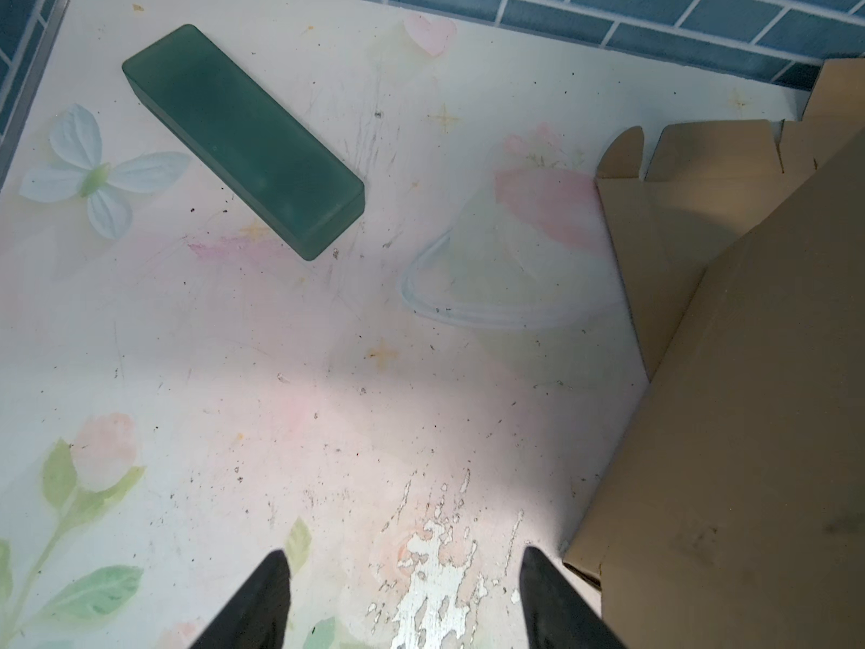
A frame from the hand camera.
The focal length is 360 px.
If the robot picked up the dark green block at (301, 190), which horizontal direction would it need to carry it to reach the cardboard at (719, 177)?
right
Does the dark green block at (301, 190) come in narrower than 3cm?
no
